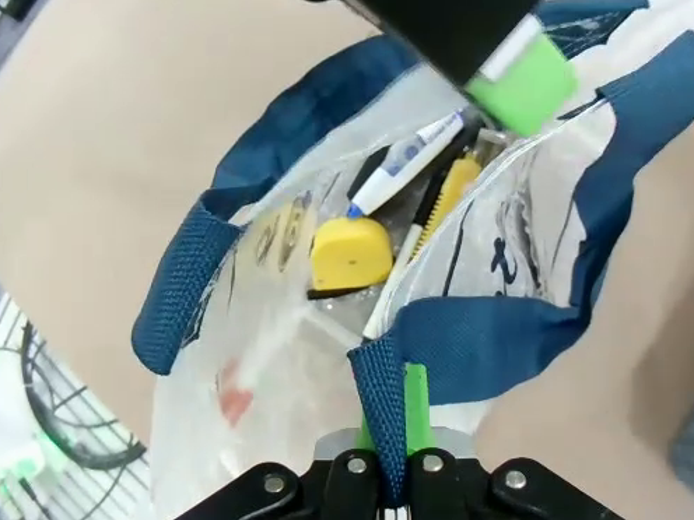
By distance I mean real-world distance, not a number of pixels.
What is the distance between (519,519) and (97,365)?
1.431ft

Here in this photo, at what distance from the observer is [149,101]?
1.482 ft

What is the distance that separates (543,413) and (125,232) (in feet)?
1.285

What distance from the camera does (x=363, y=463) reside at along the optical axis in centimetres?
10.4

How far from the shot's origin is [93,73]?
1.548ft

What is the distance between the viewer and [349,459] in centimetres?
10.5

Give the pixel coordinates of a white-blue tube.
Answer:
(405,160)

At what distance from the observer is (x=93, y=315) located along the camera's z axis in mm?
435

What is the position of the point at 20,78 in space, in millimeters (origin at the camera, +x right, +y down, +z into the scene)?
(-390, -218, 494)

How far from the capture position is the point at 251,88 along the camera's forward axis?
1.424 ft

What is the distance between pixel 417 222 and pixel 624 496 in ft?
0.933

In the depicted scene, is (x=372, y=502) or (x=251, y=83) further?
(x=251, y=83)

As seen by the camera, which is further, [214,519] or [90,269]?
[90,269]

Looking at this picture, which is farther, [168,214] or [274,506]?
[168,214]

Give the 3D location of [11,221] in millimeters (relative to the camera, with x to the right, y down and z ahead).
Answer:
(-362, -43, 466)

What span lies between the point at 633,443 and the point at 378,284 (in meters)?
0.246

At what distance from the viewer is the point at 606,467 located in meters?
0.345

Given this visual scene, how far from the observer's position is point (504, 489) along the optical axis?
0.298ft
